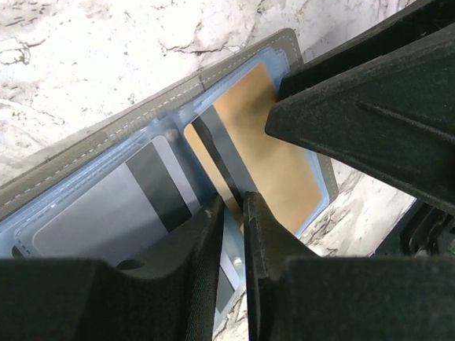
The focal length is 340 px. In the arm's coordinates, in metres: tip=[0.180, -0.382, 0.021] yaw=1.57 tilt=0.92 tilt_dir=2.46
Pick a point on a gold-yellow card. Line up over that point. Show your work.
Gold-yellow card: pixel (268, 152)
Spot straight below the gripper: (220, 193)
Offset right in the image ≈ 0.021 m
Offset up in the image ≈ 0.018 m
Image right, in the arm's axes = (cos(yaw), sin(yaw)) = (cos(1.57), sin(1.57)) = (0.001, 1.000)
Image up, in the arm's axes = (-sin(yaw), cos(yaw)) = (-1.000, 0.001)
Move = offset right * image right + offset up * image up = 0.021 * (0.001, 1.000) + 0.018 * (-1.000, 0.001) = (-0.018, 0.021) m
Target = tip + move = (0.180, -0.382) + (-0.018, 0.021) = (0.162, -0.361) m
Length of the move = sqrt((-0.018)^2 + 0.021^2) = 0.028 m
Already lined up (within 0.02 m)? 0.028 >= 0.02, so no
